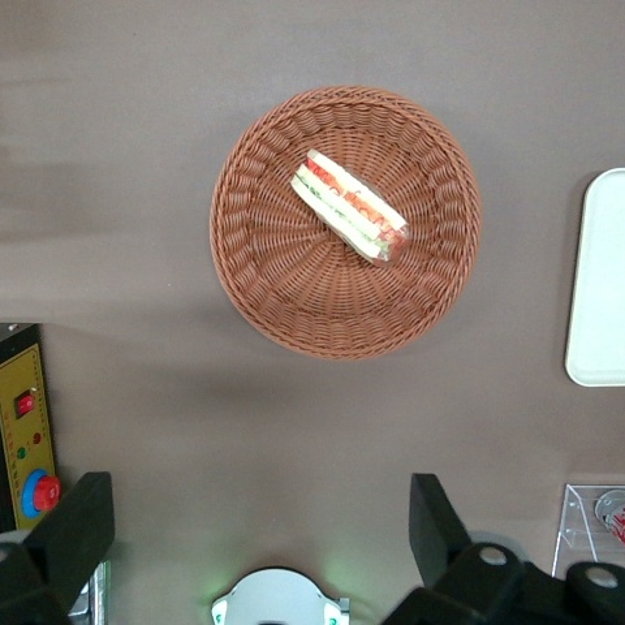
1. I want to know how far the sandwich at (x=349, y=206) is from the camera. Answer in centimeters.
Approximately 49.9 cm.
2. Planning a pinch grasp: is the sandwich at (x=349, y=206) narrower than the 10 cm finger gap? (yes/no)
Yes
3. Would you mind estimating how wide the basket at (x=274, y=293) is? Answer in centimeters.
Approximately 28.9 cm.
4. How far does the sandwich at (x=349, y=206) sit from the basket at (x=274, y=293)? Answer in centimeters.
Around 15.7 cm, point to point.
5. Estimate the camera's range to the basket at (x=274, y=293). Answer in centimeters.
60.6 cm.
